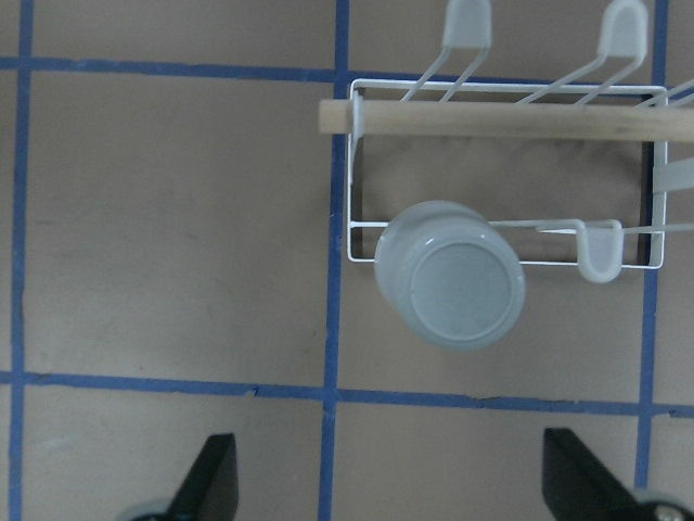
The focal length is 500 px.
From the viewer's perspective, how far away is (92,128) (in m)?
0.38

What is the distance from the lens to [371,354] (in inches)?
14.91

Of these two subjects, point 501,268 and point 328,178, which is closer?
point 501,268

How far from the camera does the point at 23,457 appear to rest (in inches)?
15.10

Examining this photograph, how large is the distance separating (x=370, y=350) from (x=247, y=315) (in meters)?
0.10

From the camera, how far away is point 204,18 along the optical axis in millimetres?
372

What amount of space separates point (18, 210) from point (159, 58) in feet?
0.51

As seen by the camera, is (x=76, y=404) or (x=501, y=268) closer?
(x=501, y=268)

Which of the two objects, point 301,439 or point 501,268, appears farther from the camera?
point 301,439

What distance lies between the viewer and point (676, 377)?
14.83 inches

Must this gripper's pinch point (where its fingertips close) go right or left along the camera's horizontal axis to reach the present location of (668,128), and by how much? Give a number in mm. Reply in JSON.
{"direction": "right", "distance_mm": 115}

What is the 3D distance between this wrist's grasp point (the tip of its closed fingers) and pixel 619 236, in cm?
14.0

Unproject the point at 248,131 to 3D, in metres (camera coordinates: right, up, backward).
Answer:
(-0.074, 0.095, -0.374)

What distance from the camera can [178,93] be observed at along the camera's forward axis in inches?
14.71

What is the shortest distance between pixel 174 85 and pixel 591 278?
1.027ft

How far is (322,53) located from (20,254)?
0.892 feet

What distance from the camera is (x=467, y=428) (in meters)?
0.38

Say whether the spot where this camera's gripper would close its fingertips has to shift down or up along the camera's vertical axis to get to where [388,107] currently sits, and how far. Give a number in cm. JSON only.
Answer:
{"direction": "up", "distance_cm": 11.8}

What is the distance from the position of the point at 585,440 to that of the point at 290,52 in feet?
1.19

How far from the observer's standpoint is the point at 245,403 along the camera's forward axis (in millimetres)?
381

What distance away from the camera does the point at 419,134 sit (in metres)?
0.20

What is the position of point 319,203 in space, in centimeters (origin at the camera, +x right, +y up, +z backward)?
(-2.2, 4.2, -37.5)

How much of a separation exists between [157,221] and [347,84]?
6.86 inches

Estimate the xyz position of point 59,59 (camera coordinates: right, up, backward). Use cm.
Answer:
(-21.6, 15.0, -37.3)

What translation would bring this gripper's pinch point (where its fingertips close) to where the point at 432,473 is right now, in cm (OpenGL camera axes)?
(5.1, -10.4, -22.1)
